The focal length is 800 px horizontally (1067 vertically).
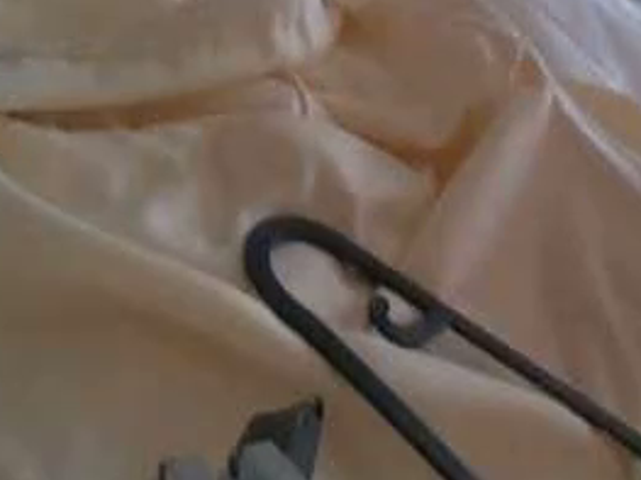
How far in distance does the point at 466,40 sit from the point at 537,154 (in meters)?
0.06

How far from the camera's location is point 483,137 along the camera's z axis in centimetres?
38.0

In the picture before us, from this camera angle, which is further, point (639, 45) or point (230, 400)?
point (639, 45)

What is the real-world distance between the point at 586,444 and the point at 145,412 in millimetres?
162

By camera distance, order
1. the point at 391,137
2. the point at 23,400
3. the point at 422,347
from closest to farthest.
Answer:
the point at 23,400 < the point at 422,347 < the point at 391,137

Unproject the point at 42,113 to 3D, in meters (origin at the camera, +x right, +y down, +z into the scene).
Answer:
(-0.107, -0.038, 0.328)

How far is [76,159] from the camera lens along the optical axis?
1.032 ft

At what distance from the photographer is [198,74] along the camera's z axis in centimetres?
34.7

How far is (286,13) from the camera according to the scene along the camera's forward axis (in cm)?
36.8

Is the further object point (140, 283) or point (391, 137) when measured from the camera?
point (391, 137)

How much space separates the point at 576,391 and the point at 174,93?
19.1 cm

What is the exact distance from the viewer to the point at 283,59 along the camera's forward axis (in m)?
0.37

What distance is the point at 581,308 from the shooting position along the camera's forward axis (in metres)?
0.35

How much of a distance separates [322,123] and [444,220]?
6.4cm

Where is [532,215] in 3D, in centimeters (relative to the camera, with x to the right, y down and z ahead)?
(10.2, -0.9, 37.0)

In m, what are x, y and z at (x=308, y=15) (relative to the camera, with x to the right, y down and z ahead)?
(-0.005, -0.081, 0.379)

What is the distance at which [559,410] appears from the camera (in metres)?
0.30

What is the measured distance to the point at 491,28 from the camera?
1.359 ft

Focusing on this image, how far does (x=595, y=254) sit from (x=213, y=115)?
7.23 inches

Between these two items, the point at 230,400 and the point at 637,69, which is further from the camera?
the point at 637,69

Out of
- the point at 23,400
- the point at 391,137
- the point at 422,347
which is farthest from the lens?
the point at 391,137

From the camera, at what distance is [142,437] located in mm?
266
